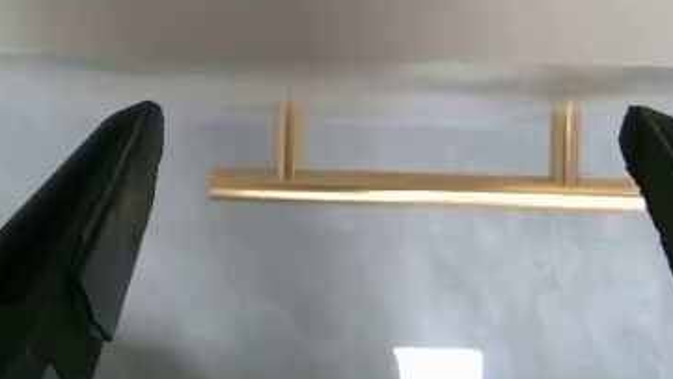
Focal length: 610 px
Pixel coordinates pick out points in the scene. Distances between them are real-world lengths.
dist point (355, 320) to point (591, 355)? 0.244 m
From where this photo was taken, how far away is point (297, 366)? 0.654 m
How far away from the viewer does point (159, 243) sit? 0.650 m
Can you tell how far point (591, 355) is from the camera? 0.627 m
In the actual world, point (459, 355) is how far from point (185, 206)? 0.324 m
So how far away from us is point (185, 206) in this picture? 0.644 m
Please report the distance between the lens and point (459, 355). 0.638 m
